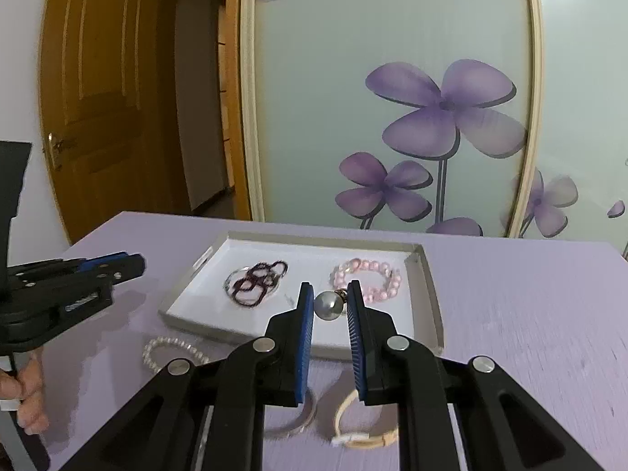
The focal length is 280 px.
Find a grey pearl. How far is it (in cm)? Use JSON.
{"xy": [327, 305], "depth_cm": 11.4}
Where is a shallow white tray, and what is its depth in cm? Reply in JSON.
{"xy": [198, 305], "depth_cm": 30.0}
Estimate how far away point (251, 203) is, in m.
0.85
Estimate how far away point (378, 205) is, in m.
0.81
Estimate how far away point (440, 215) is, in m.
0.79
